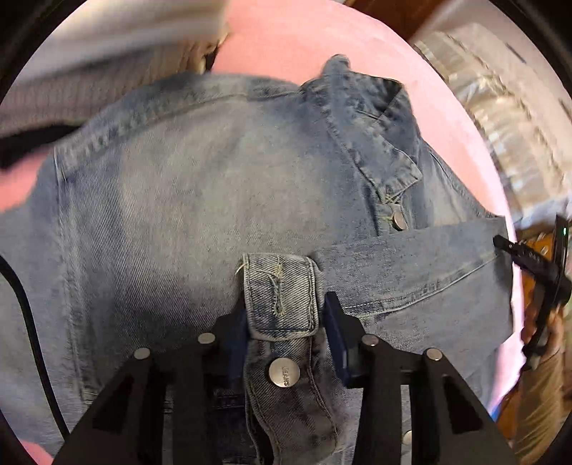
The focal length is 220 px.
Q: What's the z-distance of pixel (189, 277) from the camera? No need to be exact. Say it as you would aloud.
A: eleven centimetres
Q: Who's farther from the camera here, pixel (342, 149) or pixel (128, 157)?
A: pixel (342, 149)
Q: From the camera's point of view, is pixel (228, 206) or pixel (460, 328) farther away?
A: pixel (460, 328)
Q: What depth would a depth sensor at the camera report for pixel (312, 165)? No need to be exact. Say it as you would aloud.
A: fifteen centimetres
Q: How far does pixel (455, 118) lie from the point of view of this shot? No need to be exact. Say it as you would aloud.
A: thirty-eight centimetres
